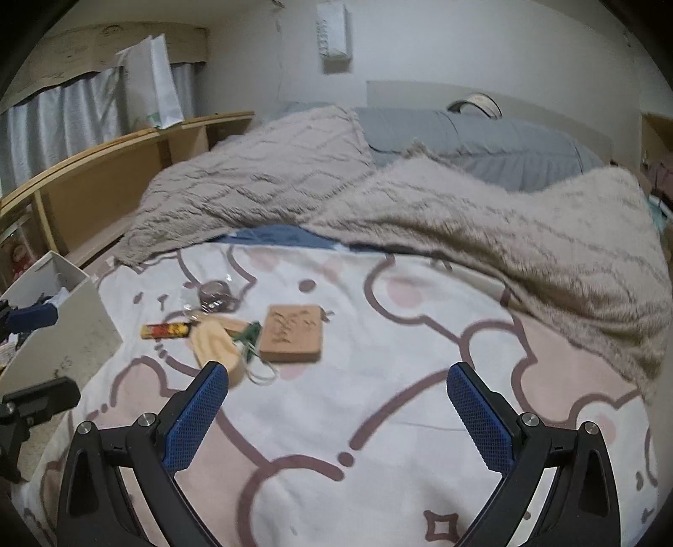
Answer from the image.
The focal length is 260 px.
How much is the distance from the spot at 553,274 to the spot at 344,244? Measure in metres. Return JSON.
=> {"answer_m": 0.32}
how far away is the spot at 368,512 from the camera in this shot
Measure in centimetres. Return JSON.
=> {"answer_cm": 13}
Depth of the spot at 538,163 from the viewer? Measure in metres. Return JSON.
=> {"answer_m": 0.49}
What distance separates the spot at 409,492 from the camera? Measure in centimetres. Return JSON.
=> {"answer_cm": 14}
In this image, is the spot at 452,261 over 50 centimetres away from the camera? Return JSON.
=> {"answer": false}
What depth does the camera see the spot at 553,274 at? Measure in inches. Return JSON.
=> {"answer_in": 9}
